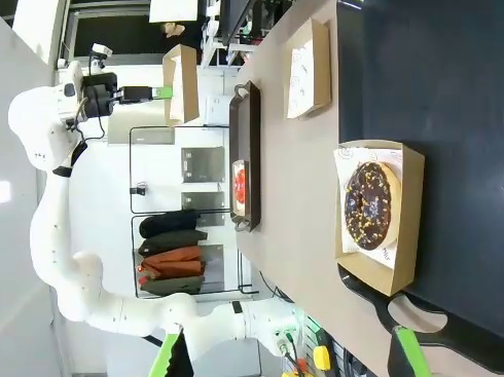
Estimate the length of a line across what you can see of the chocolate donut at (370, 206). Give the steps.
Real size ≈ 8.9 cm
Edge pixels: (372, 162), (372, 249)
Size in the image = 249 − 162 = 87 px
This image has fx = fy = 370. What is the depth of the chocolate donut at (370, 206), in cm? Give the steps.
Depth = focal length × real size / size in the image = 370 × 8.9 / 87 = 37.9 cm
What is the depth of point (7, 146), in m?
2.421
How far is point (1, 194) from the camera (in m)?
2.359
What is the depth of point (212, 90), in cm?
395.1
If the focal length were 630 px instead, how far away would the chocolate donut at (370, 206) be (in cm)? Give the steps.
Depth = focal length × real size / size in the image = 630 × 8.9 / 87 = 64.4 cm
